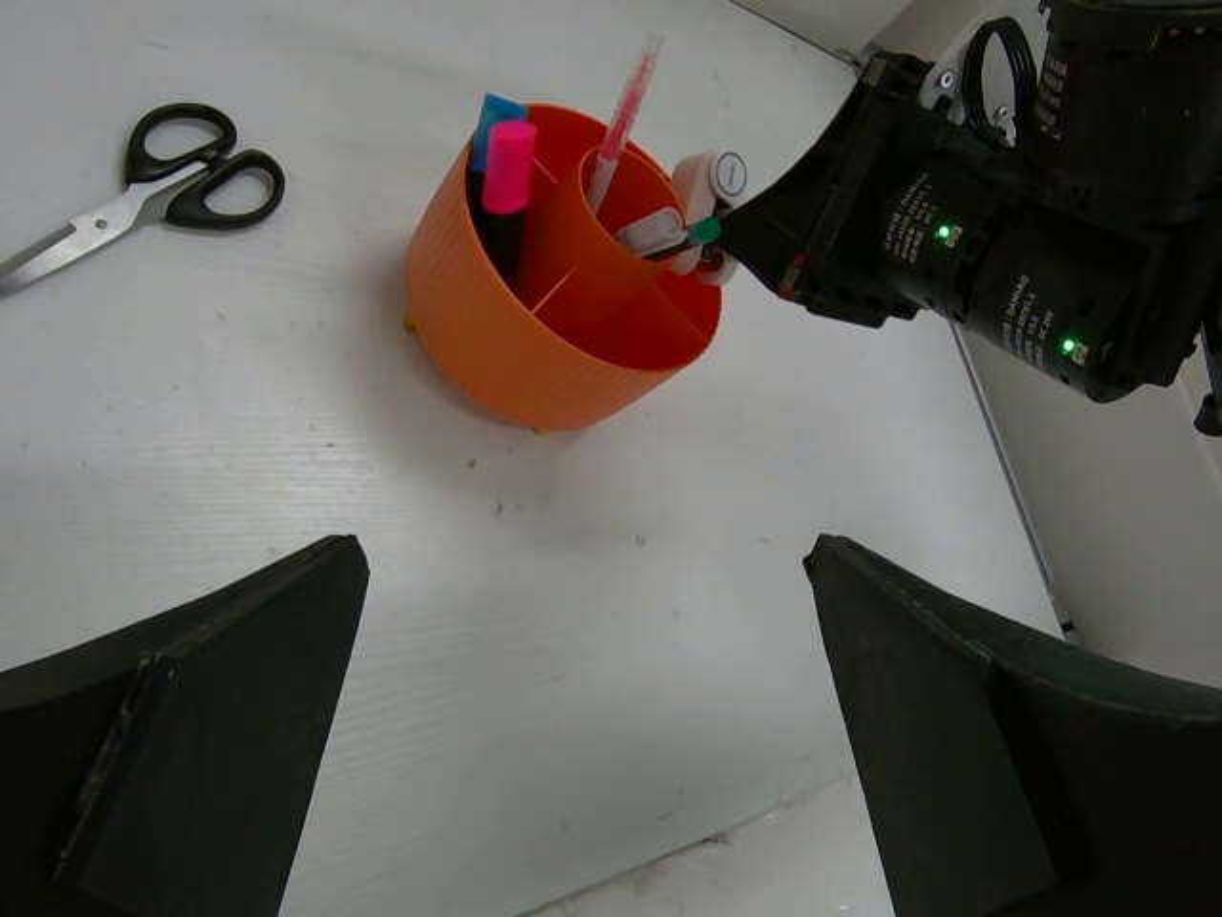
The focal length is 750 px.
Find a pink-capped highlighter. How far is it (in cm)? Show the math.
Location: (510, 142)
Edge pixels: (481, 199), (528, 205)
Size in the image = √((528 - 481)² + (205 - 199)²) = 47 px
True size ≈ 2.0 cm
Distance = focal length × true size / size in the image = 750 × 2.0 / 47 = 31.9 cm
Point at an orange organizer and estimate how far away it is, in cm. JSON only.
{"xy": [600, 323], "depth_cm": 36.9}
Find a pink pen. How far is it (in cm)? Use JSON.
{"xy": [634, 94], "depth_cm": 31.5}
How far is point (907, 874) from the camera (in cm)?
10.4
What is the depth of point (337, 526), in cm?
33.0
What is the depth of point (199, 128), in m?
0.35
